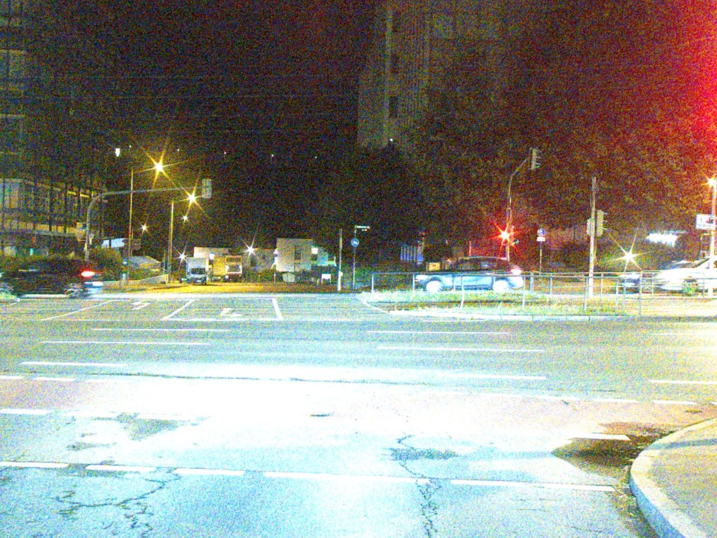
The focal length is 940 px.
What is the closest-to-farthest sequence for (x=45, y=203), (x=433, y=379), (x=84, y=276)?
(x=433, y=379)
(x=84, y=276)
(x=45, y=203)

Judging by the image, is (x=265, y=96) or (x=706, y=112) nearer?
(x=265, y=96)

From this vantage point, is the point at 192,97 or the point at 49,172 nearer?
the point at 192,97

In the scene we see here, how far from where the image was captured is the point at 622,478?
23.7 feet

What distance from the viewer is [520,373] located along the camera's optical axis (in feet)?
45.4

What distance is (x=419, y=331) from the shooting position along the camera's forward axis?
2029cm

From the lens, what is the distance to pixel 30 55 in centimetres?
5840

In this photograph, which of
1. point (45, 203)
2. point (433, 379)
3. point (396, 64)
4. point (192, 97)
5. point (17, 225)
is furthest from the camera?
point (396, 64)

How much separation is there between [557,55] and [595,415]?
154ft

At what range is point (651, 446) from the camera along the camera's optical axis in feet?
27.9

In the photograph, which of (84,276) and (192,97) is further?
(84,276)

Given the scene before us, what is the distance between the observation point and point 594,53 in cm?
5405

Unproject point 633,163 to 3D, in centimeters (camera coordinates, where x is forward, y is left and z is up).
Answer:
(5231, -1515, 553)

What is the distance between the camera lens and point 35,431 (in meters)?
8.32

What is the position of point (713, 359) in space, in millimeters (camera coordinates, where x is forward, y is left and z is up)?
(15915, -5921, -1437)

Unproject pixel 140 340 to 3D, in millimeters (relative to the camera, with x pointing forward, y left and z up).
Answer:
(17556, 4081, -1285)

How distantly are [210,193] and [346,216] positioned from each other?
33.2 ft

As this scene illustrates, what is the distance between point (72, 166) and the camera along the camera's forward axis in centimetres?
6977

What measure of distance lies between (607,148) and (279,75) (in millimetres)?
30191

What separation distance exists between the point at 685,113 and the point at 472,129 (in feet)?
37.3

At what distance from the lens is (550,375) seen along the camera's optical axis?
13501mm

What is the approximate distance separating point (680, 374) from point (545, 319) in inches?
360

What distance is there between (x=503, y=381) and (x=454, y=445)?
4.65m
